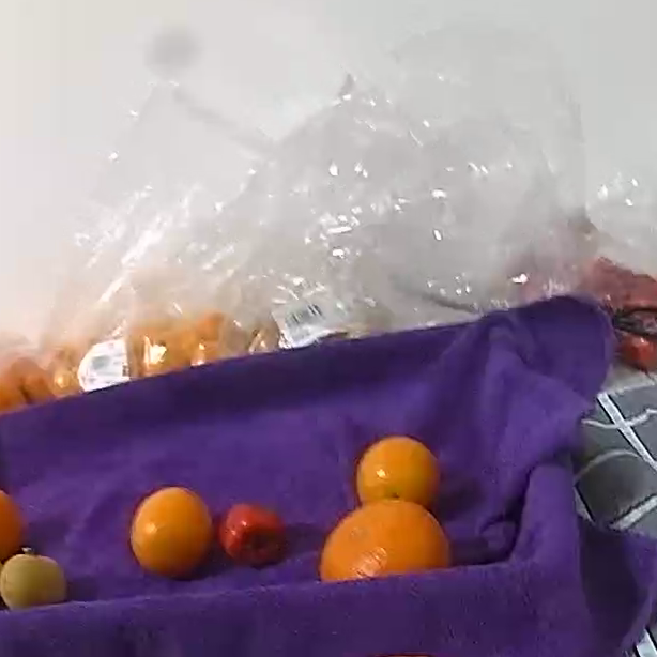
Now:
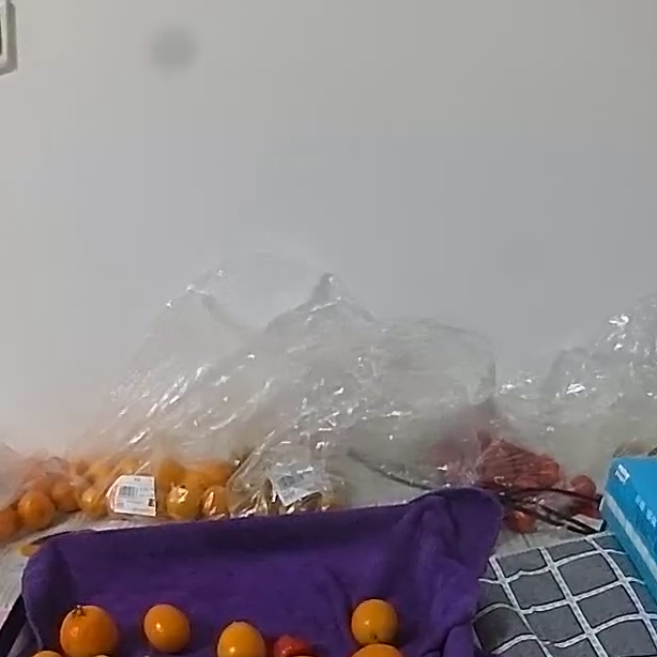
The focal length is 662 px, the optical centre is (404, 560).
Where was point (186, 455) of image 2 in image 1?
[173, 307]
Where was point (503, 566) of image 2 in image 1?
[620, 405]
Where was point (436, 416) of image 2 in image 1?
[500, 194]
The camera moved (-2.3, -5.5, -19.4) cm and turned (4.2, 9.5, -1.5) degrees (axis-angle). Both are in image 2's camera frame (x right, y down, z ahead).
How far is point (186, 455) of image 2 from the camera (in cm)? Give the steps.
In image 1: (173, 307)
Lens distortion: too large to triangulate
Estimated depth ~ 60.3 cm
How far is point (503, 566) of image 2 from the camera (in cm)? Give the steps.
In image 1: (620, 405)
Lens distortion: too large to triangulate
Estimated depth ~ 51.2 cm
